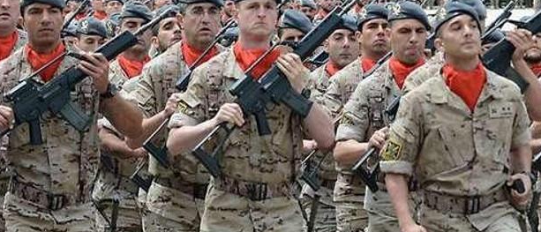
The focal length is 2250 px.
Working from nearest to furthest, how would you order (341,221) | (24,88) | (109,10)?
(24,88) → (341,221) → (109,10)

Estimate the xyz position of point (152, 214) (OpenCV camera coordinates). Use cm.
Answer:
(-65, 54, 1233)

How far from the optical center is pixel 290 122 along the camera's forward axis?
36.3 ft

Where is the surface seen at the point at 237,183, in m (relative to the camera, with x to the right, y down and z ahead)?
(-0.16, 0.33, 11.04)

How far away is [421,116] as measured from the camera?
35.2ft

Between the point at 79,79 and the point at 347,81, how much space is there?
9.58 ft

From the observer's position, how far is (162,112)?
12008 millimetres

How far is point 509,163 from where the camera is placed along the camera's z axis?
35.5ft

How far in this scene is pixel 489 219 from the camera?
420 inches

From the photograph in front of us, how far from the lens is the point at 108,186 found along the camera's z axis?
13.5 meters

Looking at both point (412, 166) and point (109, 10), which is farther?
point (109, 10)

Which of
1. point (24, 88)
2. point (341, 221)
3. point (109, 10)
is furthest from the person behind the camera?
point (109, 10)

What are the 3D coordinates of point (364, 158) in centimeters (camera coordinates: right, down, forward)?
(49, 22, 1165)

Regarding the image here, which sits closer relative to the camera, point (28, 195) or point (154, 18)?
point (28, 195)

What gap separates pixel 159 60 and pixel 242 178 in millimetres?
1899

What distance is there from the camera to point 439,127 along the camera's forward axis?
10.7 metres

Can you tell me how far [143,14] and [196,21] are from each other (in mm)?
2574

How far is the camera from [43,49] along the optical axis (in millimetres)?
10822

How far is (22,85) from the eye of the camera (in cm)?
1046

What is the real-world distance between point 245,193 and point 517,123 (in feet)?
4.51

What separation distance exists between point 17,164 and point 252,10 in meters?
1.42

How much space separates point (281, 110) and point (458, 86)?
91cm
